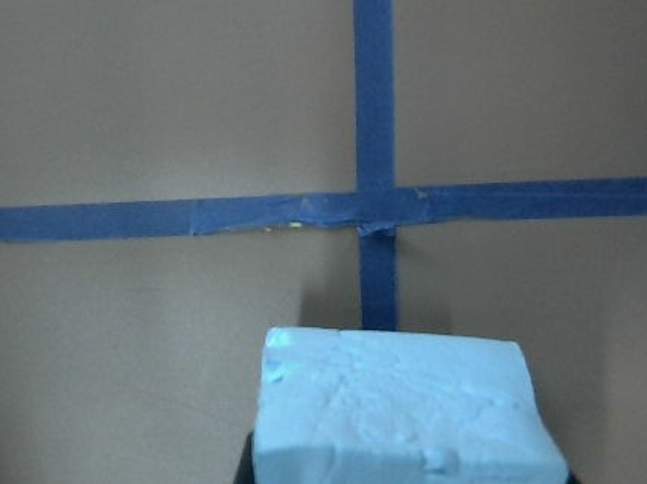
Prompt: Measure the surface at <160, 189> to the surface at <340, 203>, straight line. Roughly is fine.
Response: I'd say 0.05 meters.

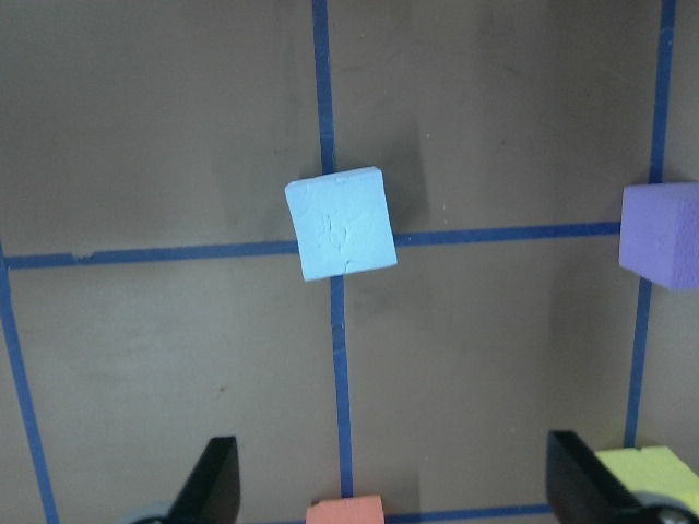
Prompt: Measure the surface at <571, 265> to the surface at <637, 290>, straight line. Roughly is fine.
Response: I'd say 0.06 meters.

